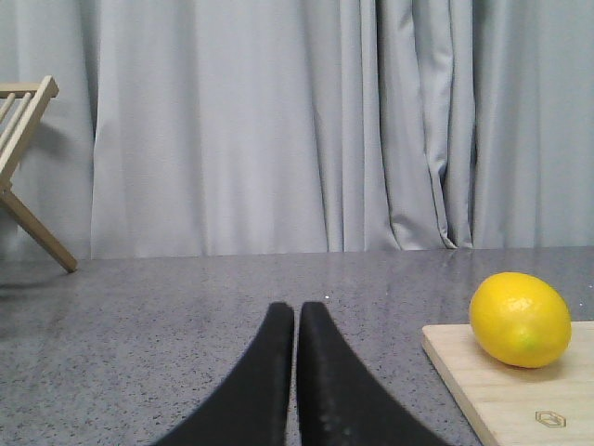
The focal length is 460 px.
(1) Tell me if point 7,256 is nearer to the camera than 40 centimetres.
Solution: No.
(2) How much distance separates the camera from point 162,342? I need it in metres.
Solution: It's roughly 0.430 metres from the lens.
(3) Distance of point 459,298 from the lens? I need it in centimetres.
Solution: Roughly 52.1 centimetres from the viewpoint.
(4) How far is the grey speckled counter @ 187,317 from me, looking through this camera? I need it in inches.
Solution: About 19.1 inches from the camera.
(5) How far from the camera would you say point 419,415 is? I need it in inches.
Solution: Depth: 12.3 inches.
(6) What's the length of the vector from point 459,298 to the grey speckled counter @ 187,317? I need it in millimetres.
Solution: Approximately 303 millimetres.
